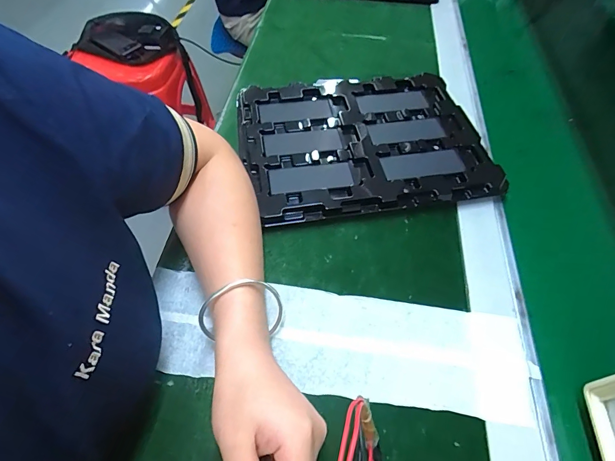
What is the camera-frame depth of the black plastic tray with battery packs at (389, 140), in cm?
44.5
